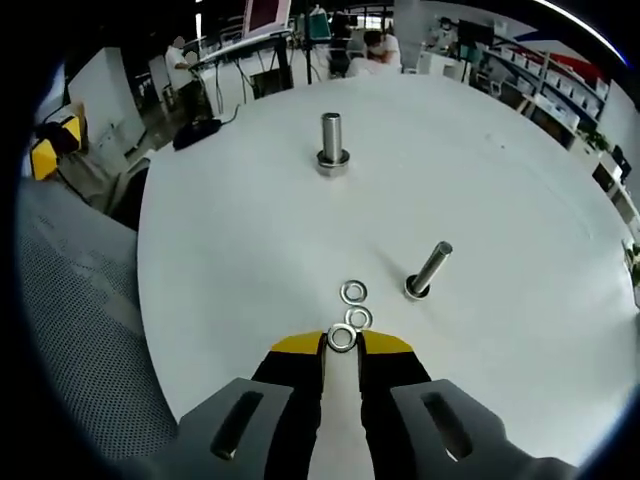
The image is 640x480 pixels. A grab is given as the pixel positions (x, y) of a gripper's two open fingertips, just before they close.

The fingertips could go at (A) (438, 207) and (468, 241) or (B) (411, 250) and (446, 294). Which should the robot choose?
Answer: B

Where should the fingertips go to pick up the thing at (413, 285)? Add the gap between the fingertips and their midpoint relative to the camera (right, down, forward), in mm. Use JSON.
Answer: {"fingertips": [[424, 305], [428, 244]], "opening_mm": 44, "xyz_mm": [58, 22, 123]}

